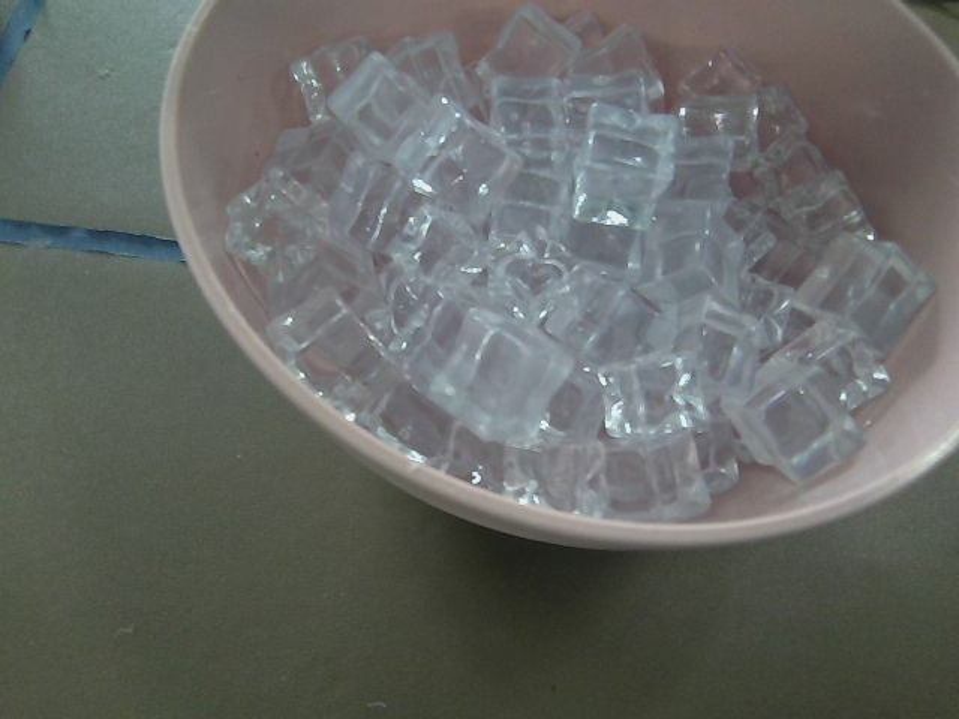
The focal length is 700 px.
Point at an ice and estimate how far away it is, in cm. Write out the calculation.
Position in the image: (624, 161)
Edges: (614, 223), (633, 112)
Apparent size = √((633 - 614)² + (223 - 112)²) = 113 px
Real size ≈ 3.1 cm
Depth = focal length × real size / apparent size = 700 × 3.1 / 113 = 19.2 cm
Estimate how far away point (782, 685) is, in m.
0.21
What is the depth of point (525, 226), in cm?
19.3
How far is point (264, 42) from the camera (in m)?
0.19
